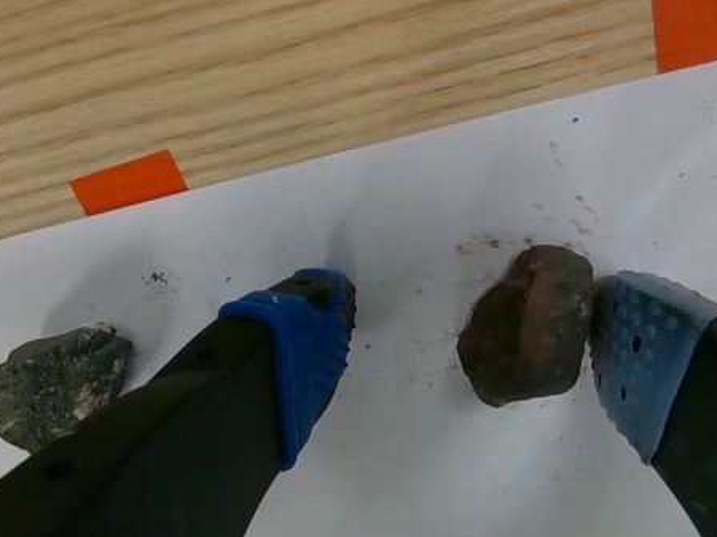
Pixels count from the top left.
The point at (40, 174): more than 70 millimeters from the lens or not? Write 1 for yes and 0 for no.
1
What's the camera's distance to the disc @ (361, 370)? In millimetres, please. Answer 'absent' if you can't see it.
absent
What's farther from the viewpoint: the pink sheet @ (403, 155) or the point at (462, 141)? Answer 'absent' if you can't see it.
absent
Check whether the camera can see a white paper sheet. Write 1 for yes and 0 for no.
1
Along the viewing direction, how far away is the point at (430, 322)? In millimetres, please.
119 millimeters.
